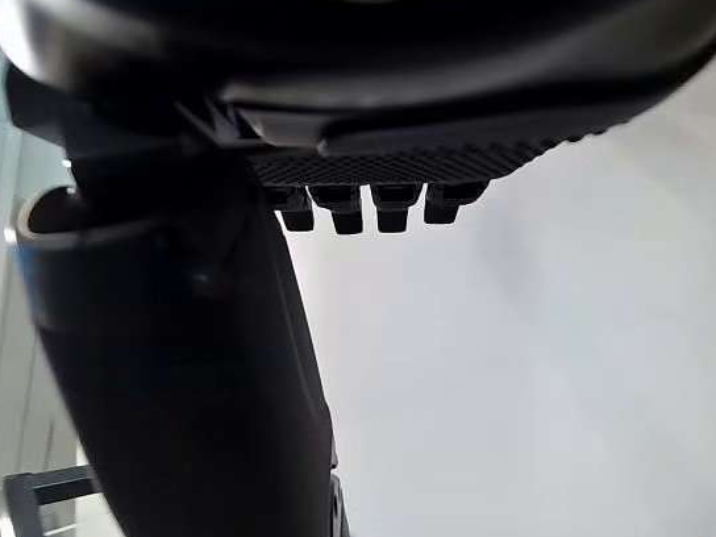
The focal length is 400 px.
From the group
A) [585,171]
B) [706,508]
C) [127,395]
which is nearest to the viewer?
[127,395]

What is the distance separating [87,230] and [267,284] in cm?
2.5

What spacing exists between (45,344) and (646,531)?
1.038 ft

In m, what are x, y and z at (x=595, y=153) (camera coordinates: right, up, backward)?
(0.172, 0.083, -0.294)

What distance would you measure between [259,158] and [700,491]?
0.298 metres

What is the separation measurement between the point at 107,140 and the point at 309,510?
0.065 m

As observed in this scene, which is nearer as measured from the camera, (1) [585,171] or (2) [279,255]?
(2) [279,255]

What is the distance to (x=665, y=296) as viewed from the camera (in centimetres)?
25.1

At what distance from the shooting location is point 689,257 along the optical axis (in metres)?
0.248

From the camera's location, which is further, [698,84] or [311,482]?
[698,84]

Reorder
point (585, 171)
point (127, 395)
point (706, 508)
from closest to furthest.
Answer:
point (127, 395), point (706, 508), point (585, 171)

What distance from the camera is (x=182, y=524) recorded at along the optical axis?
53 mm

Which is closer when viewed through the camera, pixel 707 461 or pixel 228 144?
pixel 228 144

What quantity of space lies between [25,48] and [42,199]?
0.019m

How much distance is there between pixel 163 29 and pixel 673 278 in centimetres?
30.2

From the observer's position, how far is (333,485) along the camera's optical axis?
0.248 ft

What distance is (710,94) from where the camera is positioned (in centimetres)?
25.4

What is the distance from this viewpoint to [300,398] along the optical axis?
6.5cm

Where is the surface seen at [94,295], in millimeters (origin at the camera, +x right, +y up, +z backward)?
(-33, -3, -49)

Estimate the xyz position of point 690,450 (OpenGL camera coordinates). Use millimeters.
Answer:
(193, -106, -226)

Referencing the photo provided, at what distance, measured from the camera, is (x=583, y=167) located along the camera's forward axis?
0.297 meters

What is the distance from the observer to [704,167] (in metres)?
0.251

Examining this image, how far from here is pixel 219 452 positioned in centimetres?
5.2
